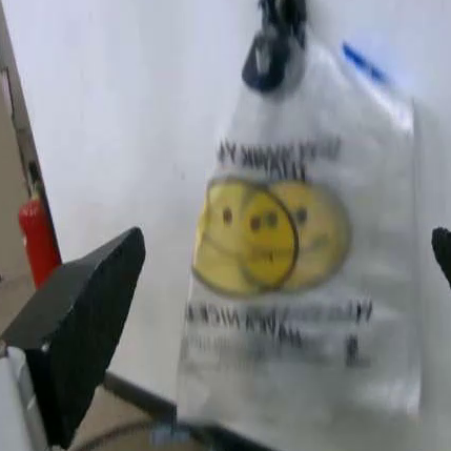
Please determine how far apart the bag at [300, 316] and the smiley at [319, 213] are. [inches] 4.1
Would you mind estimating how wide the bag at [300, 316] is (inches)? 10.2
